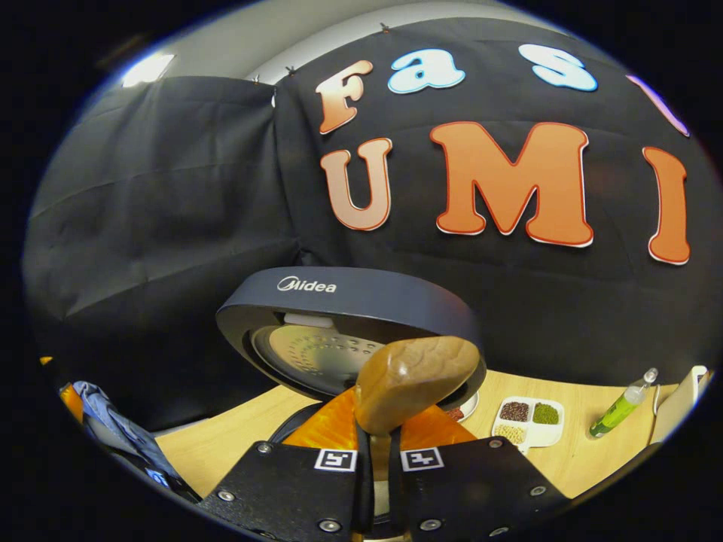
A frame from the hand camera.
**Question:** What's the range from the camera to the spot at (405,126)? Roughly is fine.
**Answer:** The depth is 50 centimetres.

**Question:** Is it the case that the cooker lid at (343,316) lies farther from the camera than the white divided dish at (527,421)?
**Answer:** no

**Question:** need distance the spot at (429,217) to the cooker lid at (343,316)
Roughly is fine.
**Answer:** My estimate is 52 centimetres.

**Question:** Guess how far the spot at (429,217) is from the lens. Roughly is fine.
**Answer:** I'd say 55 centimetres.

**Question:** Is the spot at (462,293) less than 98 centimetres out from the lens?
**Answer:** yes

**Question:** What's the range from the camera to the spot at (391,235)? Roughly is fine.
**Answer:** Close to 64 centimetres.

